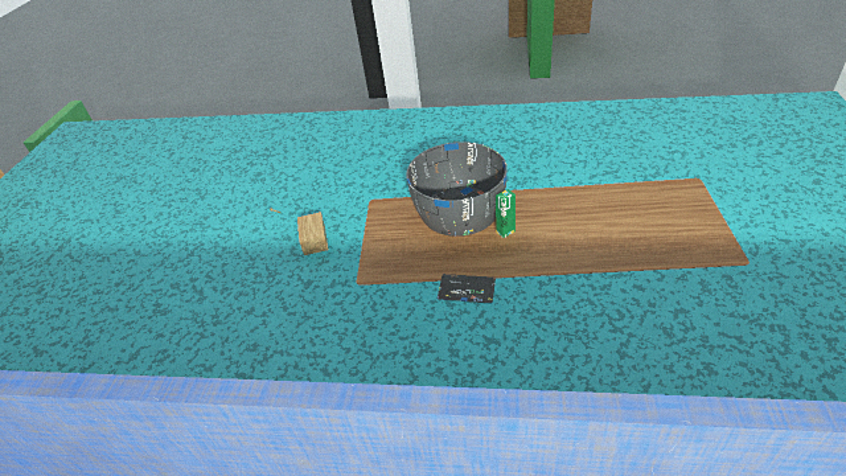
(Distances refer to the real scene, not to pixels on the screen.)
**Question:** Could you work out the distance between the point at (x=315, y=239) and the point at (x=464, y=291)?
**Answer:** ~27.5 centimetres

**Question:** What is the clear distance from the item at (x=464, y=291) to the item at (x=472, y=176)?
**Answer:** ~8.7 centimetres

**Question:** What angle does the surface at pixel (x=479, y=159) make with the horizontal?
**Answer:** ~84 degrees

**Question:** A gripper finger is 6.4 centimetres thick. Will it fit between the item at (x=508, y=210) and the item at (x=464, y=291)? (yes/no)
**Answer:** yes

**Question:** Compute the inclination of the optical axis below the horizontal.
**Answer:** ~42 degrees

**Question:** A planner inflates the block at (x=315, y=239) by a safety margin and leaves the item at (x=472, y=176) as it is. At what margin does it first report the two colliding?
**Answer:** ~16.2 centimetres

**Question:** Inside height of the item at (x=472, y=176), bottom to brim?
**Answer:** ~8.8 centimetres

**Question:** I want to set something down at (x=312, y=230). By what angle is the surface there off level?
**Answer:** ~1 degree

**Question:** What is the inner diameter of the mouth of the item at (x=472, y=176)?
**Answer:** ~16.7 centimetres

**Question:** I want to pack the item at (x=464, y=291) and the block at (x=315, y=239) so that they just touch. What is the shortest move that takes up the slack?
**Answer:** ~21.3 centimetres

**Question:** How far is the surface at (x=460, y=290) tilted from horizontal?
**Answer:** ~0 degrees

